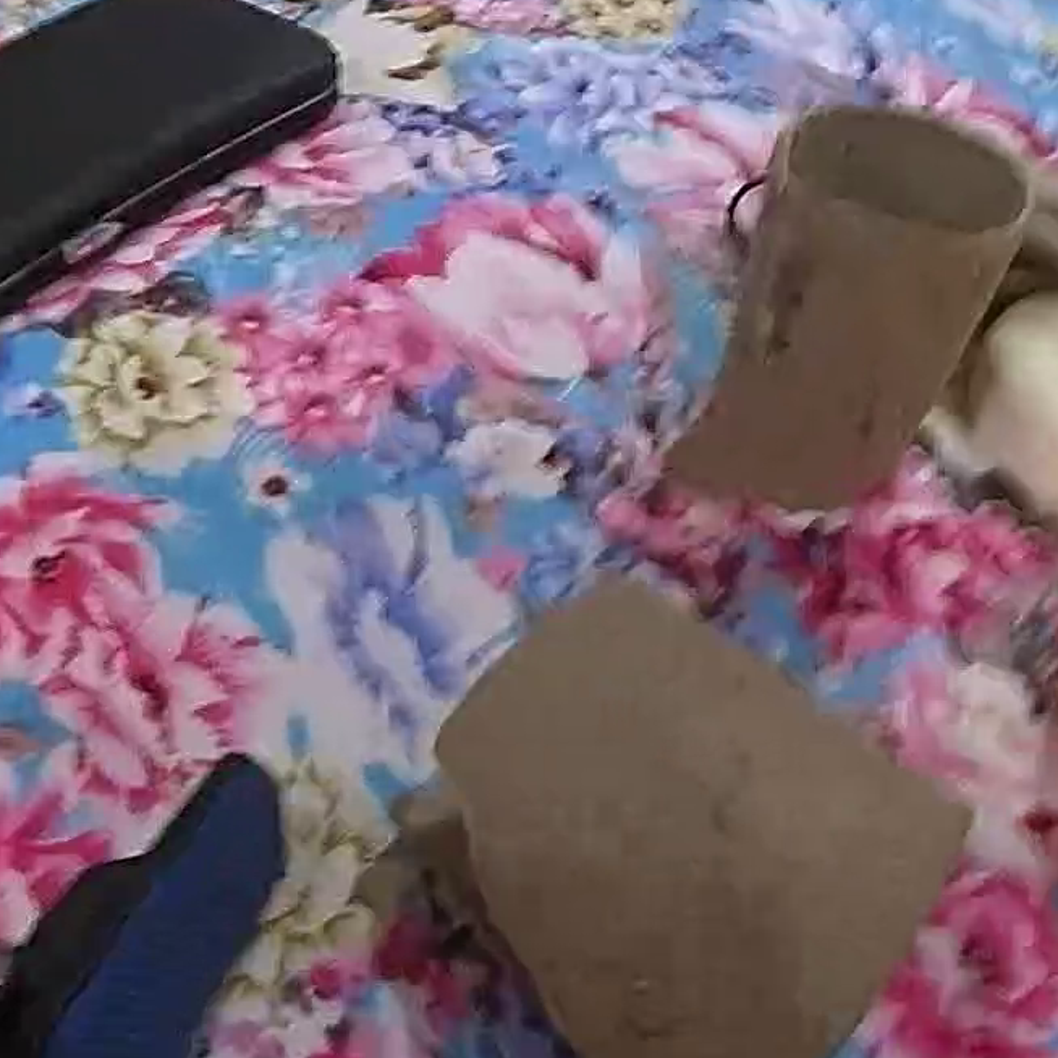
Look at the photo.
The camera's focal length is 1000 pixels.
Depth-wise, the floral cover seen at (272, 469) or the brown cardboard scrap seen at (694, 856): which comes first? The brown cardboard scrap
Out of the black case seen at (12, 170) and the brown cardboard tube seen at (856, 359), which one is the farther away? The black case
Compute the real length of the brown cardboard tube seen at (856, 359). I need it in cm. 6.7 cm
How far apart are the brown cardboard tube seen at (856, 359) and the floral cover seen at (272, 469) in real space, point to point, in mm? 89 mm
